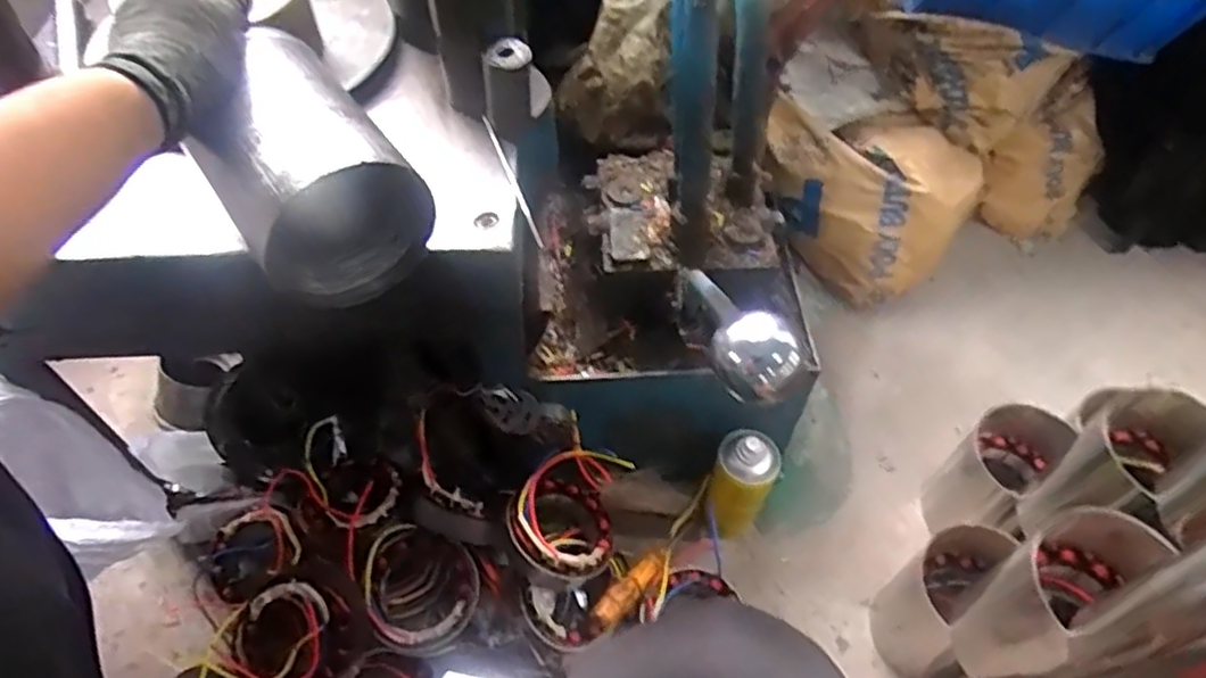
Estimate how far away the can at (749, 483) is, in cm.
84.3
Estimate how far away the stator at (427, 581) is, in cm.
79.7
